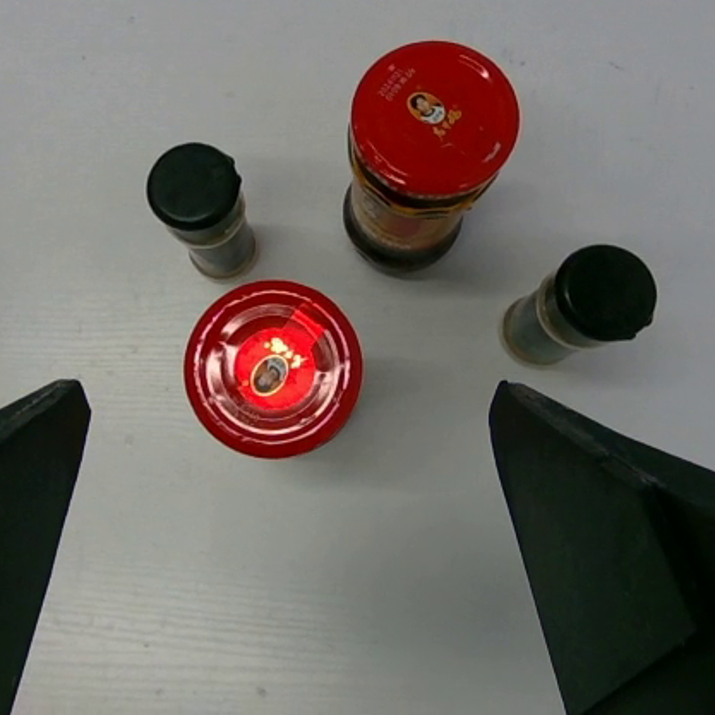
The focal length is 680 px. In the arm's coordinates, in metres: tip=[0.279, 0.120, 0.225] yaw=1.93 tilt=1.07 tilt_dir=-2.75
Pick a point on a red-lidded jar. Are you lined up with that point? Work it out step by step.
Red-lidded jar: at (273, 369)
Spot straight below the gripper: (302, 414)
Gap right in the image ≈ -0.011 m
Gap up in the image ≈ 0.017 m
Image right, in the arm's axes = (cos(yaw), sin(yaw)) = (cos(1.93), sin(1.93)) = (-0.352, 0.936)
Image up, in the arm's axes = (-sin(yaw), cos(yaw)) = (-0.936, -0.352)
Move = gap right × image right + gap up × image up = -0.011 × (-0.352, 0.936) + 0.017 × (-0.936, -0.352) = (-0.012, -0.016) m
Target = tip + move = (0.279, 0.120) + (-0.012, -0.016) = (0.267, 0.104) m
Length of the move = √((-0.012)² + (-0.016)²) = 0.02000 m
Lined up (within 0.02 m)? 0.02000 ≥ 0.02, so no
